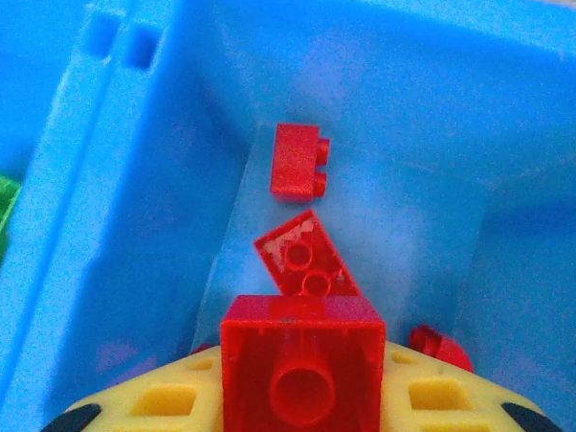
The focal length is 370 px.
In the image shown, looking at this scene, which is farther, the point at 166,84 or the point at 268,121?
the point at 268,121

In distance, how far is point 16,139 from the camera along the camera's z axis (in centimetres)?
20.7

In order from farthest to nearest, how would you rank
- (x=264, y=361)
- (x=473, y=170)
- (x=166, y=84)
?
(x=473, y=170) → (x=166, y=84) → (x=264, y=361)

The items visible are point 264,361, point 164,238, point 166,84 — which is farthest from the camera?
point 164,238

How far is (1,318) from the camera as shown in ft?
0.283

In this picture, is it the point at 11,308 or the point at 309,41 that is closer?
the point at 11,308

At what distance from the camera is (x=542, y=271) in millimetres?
130

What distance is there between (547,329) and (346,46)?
111 mm

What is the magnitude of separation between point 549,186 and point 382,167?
2.94 inches

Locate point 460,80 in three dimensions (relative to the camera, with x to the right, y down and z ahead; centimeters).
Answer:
(5.0, -3.9, 10.8)

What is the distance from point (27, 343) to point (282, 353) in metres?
0.062

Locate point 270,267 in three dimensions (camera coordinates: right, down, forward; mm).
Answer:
(-8, 23, 170)

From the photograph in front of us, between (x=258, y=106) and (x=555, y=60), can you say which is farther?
(x=258, y=106)

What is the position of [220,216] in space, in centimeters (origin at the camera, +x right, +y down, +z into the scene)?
(-3.2, 0.0, 18.0)

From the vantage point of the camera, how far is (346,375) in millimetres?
71

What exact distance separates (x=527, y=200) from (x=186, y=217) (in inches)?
5.45

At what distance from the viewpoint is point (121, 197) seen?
9.2 cm

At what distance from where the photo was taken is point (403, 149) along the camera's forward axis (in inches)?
6.86

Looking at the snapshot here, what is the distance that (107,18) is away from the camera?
0.092 meters

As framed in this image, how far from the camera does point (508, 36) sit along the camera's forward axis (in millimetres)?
86

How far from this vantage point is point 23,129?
20.7 cm

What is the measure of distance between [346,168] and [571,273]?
0.107 m

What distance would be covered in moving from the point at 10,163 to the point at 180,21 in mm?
169
